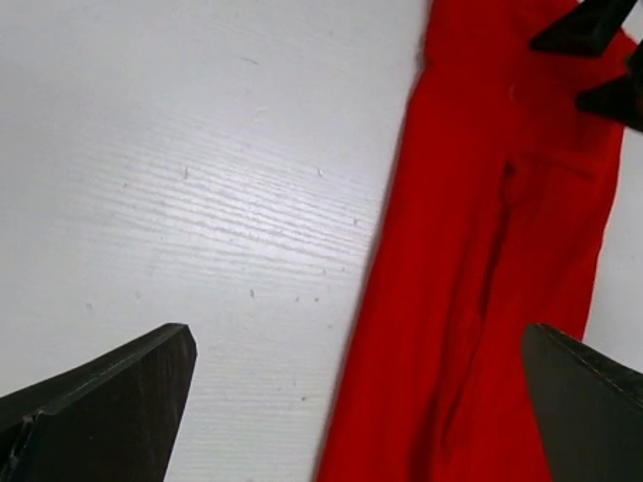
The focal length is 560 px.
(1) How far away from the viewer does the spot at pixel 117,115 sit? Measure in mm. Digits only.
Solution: 319
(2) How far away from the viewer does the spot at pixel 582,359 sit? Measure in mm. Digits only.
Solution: 106
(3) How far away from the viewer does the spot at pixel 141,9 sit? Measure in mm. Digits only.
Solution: 335
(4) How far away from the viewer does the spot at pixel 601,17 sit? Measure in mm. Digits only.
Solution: 401
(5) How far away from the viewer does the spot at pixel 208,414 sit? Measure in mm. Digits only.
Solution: 315
